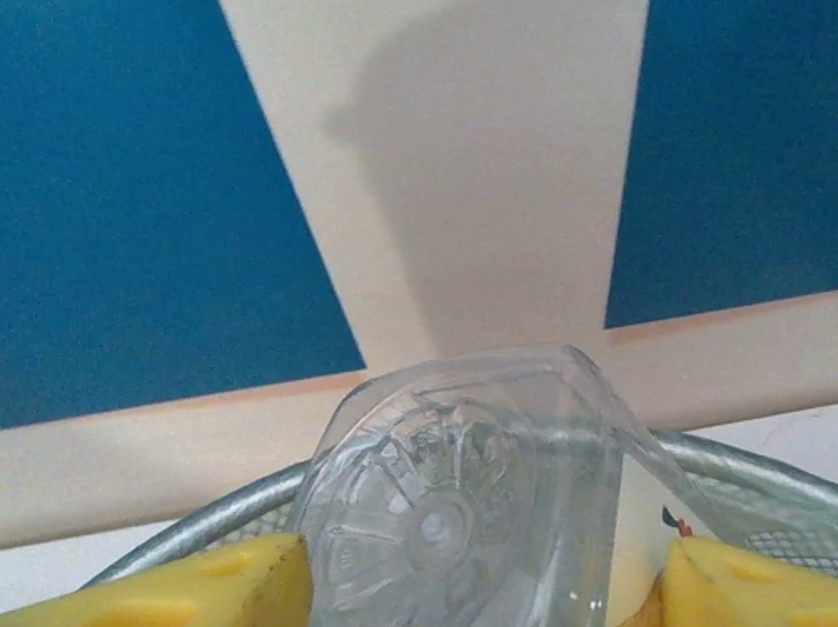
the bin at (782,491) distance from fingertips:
3 inches
